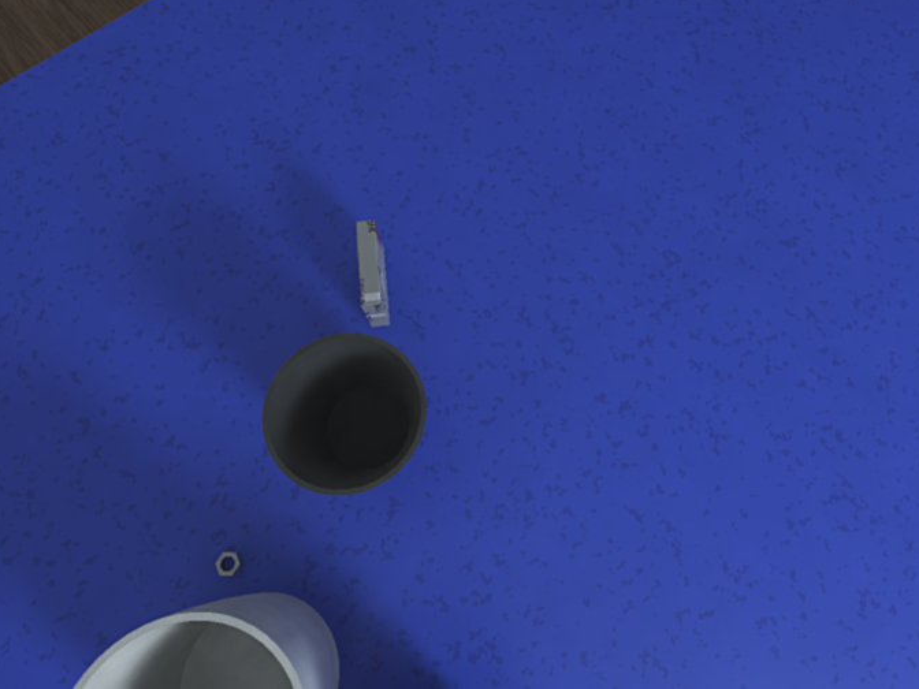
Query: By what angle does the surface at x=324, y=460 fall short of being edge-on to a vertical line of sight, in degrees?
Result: 10°
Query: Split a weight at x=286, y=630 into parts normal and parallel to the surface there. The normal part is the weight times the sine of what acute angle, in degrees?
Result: 3°
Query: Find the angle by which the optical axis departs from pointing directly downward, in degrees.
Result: 15°
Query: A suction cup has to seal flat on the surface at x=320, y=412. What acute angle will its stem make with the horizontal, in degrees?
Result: 10°
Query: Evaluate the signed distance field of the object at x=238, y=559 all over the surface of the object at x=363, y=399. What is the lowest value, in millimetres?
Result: 76 millimetres
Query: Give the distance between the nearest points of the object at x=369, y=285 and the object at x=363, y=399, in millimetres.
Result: 33 millimetres
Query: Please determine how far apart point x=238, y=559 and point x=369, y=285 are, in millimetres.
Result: 188 millimetres
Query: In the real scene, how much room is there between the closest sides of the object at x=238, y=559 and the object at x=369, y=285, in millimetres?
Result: 166 millimetres
